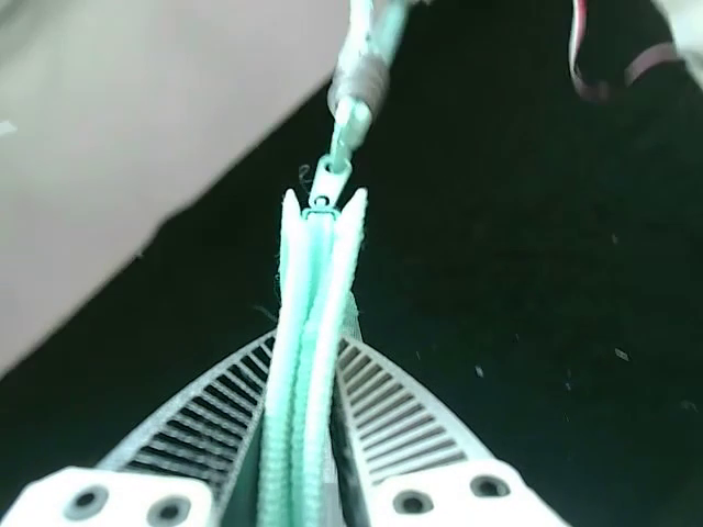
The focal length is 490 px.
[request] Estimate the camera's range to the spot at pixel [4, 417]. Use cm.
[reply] 58.3 centimeters
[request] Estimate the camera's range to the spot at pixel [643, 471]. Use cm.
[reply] 28.4 centimeters
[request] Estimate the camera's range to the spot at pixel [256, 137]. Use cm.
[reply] 59.8 centimeters
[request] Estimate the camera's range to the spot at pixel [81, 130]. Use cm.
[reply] 50.9 centimeters
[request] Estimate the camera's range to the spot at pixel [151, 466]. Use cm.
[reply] 8.6 centimeters
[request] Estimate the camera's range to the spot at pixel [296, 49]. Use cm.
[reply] 55.5 centimeters
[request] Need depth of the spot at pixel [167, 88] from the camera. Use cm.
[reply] 52.1 centimeters
